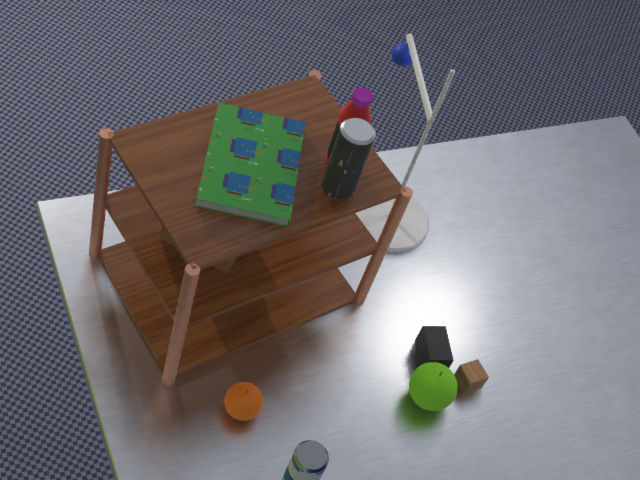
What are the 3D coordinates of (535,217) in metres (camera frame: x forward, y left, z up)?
(2.141, -0.434, 0.045)

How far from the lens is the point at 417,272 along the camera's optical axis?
78.18 inches

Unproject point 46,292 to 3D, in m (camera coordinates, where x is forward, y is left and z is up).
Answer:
(2.520, 0.648, -0.124)

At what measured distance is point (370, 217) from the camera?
202.4 centimetres

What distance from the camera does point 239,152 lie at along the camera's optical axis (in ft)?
5.338

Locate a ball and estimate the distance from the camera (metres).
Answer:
[401, 55], 1.917 metres

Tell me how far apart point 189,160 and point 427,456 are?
0.622 meters

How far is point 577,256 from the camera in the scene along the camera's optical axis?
210.2 cm

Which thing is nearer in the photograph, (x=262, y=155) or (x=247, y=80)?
(x=262, y=155)

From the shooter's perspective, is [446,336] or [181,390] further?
[446,336]

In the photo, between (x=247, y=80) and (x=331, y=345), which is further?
(x=247, y=80)

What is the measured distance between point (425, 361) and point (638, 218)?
0.661m

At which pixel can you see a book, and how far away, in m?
(251,165), 1.616 m

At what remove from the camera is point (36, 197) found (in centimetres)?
268.4

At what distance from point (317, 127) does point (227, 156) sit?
180 millimetres

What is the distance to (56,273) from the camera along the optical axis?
1.818 meters

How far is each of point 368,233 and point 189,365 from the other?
1.222 feet

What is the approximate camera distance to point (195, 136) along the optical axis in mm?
1649

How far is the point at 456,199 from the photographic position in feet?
6.966
